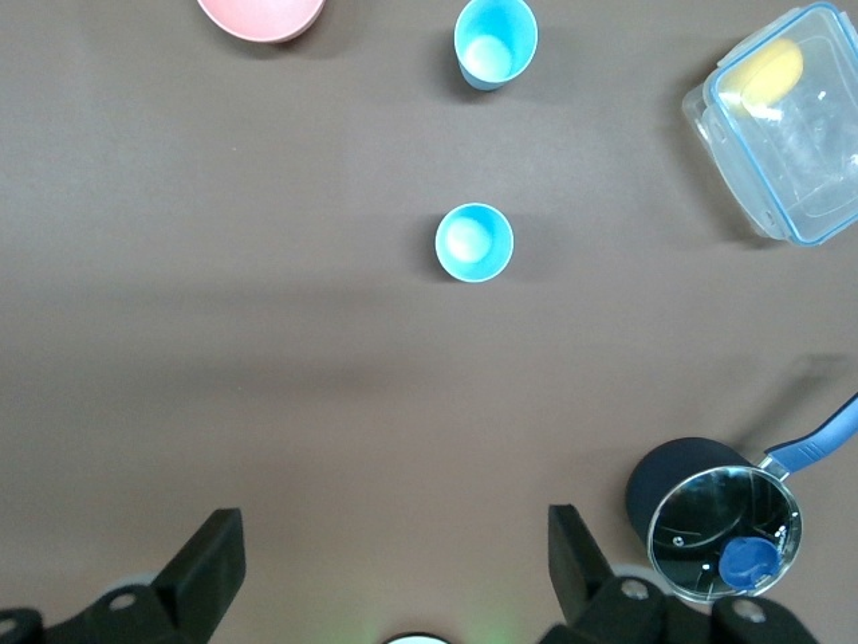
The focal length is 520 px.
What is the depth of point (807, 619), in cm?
68.7
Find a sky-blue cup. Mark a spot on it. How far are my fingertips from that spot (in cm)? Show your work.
Where the fingertips would meet: at (398, 513), depth ≈ 16.4 cm
Sky-blue cup: at (496, 34), depth ≈ 53.0 cm
Forward = object depth − fingertip depth = 53.0 − 16.4 = 36.6 cm
Right of the fingertips ≈ 7.7 cm
Down from the fingertips ≈ -35.8 cm
Straight-line distance = √(forward² + right² + down²) = √(36.6² + 7.7² + (-35.8)²) = 51.8 cm
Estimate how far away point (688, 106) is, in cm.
55.1
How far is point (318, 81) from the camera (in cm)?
55.2
